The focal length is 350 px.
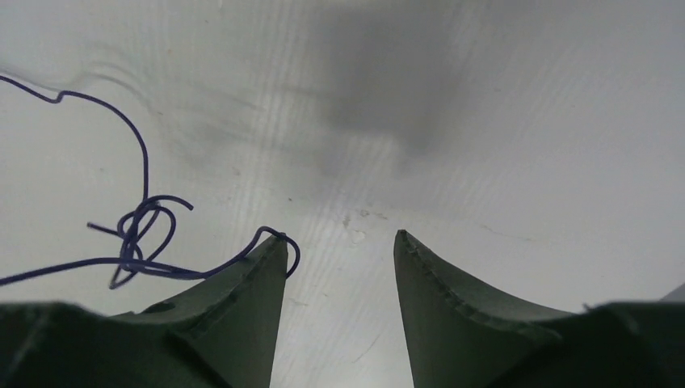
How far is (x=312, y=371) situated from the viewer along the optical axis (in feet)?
0.98

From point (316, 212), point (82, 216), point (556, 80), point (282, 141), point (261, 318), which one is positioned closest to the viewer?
point (261, 318)

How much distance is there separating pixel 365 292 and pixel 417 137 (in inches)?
4.49

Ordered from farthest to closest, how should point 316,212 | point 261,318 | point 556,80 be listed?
point 316,212 > point 556,80 > point 261,318

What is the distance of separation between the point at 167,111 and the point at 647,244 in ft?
0.83

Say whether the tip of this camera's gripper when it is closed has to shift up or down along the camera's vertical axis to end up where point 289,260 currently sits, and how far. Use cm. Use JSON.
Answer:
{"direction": "down", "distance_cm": 2.3}

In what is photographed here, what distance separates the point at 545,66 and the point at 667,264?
142 mm

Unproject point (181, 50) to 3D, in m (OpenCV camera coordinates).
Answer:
(-0.066, -0.060, 0.145)

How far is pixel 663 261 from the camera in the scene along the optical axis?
185 millimetres

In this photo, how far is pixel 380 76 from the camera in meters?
0.14

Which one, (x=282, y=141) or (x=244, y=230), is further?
(x=244, y=230)

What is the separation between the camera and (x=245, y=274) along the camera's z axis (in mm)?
95

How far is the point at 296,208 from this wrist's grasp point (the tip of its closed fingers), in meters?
0.05

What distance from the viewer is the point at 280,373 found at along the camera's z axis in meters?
0.30

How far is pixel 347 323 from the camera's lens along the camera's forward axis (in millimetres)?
248

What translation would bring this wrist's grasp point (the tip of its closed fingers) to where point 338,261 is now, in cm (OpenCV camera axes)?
(0.0, 2.3, 6.1)

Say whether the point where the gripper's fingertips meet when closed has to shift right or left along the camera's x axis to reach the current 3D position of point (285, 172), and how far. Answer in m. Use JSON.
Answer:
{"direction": "left", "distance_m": 0.026}

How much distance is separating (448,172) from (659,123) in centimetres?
8.7

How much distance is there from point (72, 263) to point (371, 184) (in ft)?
0.71

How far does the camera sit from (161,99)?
0.16 m

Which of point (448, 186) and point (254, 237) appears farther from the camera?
point (254, 237)

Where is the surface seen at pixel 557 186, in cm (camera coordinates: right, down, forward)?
(10.4, -0.4, 16.4)

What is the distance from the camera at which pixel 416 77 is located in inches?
5.56

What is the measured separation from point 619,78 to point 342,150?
0.12 meters

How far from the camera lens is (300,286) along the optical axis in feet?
0.75

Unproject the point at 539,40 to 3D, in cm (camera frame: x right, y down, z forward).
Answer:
(7.5, -5.8, 12.9)

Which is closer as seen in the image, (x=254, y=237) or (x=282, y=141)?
(x=282, y=141)
